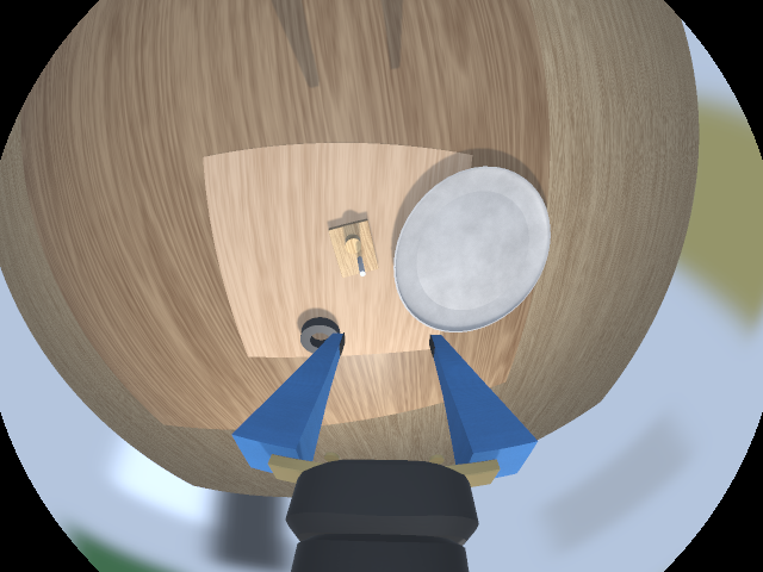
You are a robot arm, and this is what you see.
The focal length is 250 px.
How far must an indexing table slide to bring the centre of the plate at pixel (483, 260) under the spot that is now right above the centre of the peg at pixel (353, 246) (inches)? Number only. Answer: 7.3
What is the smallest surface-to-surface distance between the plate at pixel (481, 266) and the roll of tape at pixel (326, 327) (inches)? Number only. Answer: 4.1
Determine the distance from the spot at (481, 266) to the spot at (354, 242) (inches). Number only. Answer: 7.8
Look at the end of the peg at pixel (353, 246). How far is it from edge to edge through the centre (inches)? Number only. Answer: 0.8
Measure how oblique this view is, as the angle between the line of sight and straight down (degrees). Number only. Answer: 32
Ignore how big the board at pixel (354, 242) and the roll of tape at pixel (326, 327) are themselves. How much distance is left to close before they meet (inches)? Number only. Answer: 3.0
